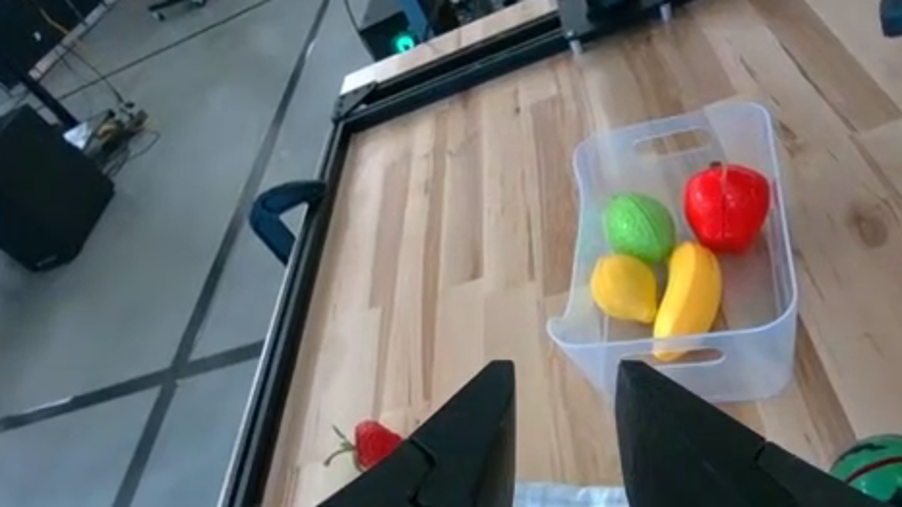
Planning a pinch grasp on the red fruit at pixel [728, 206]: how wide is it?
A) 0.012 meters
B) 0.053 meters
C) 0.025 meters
B

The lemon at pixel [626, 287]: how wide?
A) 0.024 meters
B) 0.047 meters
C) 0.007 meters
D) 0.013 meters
B

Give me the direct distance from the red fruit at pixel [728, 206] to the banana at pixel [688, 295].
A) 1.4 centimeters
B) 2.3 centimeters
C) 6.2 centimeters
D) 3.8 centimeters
C

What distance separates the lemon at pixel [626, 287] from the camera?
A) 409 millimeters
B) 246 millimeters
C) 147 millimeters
A

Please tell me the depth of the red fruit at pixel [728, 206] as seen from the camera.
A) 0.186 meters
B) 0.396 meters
B

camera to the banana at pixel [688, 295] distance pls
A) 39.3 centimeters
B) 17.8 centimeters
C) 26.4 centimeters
A

